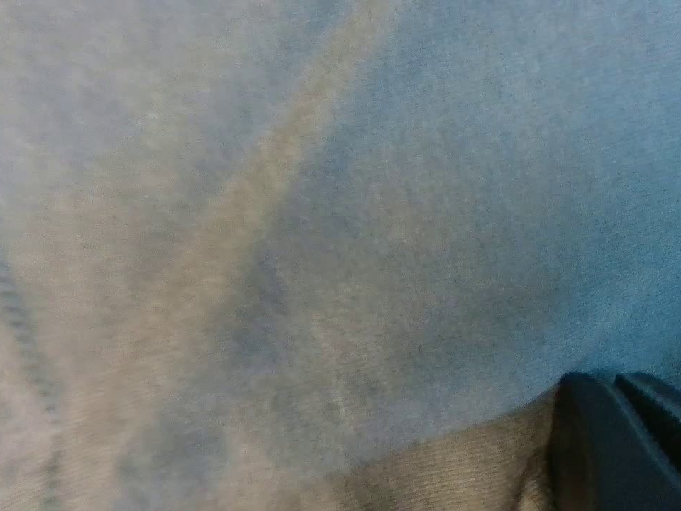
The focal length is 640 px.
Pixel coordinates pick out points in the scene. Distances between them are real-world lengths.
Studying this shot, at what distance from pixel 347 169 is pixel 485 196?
0.079ft

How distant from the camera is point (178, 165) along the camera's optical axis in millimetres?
106

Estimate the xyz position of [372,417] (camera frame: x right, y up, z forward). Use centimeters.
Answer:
(0.6, -2.9, 11.2)

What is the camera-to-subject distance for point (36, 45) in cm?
9.7

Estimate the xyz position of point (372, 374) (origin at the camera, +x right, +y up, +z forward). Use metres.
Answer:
(0.006, -0.021, 0.113)

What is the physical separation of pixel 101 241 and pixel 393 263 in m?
0.05

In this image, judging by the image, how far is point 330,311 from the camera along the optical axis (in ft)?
0.37

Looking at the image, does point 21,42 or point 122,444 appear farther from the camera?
point 122,444

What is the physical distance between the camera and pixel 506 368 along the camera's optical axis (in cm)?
11.1

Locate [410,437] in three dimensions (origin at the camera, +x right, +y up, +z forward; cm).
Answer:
(1.2, -3.2, 11.1)

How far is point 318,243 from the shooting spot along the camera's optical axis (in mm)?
111

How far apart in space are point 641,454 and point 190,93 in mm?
86

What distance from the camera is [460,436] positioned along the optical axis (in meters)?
0.11

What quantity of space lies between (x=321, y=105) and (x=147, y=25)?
2.9 cm

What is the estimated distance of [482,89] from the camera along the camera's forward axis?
0.347 feet

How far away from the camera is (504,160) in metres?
0.11

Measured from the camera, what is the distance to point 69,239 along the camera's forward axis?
106mm
